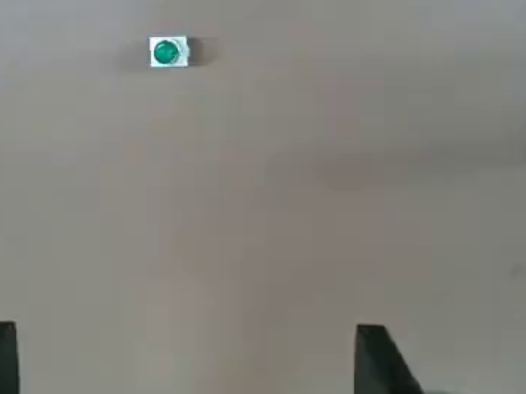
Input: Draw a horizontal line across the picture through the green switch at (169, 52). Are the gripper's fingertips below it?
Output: yes
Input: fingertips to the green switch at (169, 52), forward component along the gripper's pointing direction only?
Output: 42.7cm
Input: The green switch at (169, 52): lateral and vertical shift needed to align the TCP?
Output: left 4.9cm; up 9.1cm
